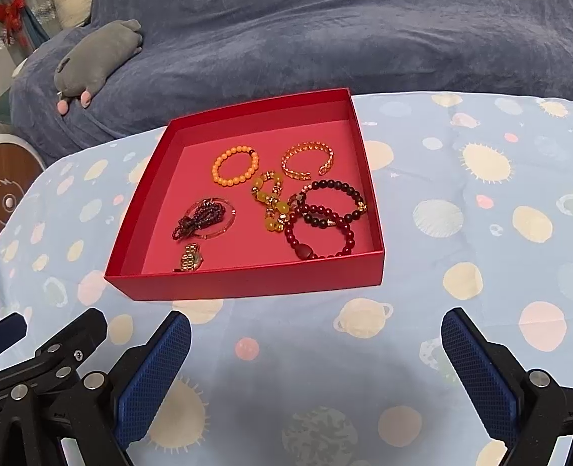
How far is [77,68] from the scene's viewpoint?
82.9 centimetres

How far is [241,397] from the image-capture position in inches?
8.32

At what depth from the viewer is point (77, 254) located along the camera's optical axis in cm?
34.8

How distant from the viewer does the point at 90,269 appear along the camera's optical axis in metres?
0.326

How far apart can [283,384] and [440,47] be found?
86.6cm

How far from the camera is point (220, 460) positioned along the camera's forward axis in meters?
0.182

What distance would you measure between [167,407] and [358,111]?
0.407 meters

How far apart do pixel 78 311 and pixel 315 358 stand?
27.1cm

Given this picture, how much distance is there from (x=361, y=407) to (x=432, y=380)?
53 millimetres

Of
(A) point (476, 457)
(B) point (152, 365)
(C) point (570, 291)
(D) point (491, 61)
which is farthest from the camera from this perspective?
(D) point (491, 61)

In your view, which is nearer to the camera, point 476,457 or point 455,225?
point 476,457

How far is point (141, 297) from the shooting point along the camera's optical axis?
0.274 metres

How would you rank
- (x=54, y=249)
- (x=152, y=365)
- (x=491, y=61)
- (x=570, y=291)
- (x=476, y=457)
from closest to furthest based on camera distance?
(x=152, y=365) < (x=476, y=457) < (x=570, y=291) < (x=54, y=249) < (x=491, y=61)

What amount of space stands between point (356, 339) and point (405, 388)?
0.172ft

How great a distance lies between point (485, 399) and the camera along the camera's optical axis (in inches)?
2.64

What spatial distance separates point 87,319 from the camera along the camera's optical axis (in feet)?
0.445

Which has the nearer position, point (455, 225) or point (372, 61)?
point (455, 225)

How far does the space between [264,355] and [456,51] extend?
86.8 centimetres

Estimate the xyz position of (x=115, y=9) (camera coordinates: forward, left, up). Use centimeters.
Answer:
(105.2, 86.4, 106.4)

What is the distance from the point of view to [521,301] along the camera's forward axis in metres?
0.198

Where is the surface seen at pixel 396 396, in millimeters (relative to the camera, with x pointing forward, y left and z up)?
(187, -74, -115)

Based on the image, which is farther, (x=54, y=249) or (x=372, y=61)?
(x=372, y=61)

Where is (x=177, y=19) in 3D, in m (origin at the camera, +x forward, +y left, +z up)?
(1.034, 0.483, 0.886)
